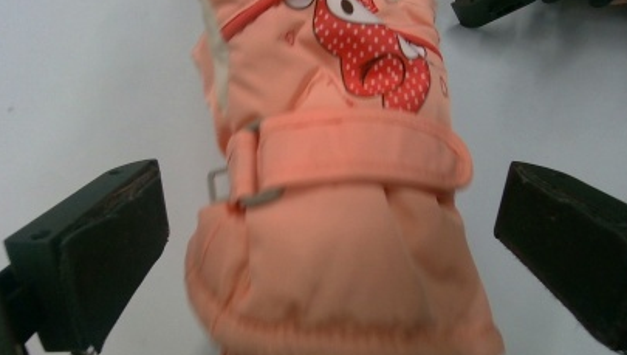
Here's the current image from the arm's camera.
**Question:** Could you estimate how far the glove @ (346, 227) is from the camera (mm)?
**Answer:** 89mm

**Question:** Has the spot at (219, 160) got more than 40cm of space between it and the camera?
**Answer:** nope

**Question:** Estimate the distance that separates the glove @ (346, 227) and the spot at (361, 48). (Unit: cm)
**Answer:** 5.8cm

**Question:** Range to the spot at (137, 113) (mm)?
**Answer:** 183mm

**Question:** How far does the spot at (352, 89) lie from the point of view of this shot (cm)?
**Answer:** 10.6cm

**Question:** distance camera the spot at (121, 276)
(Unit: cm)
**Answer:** 6.7cm

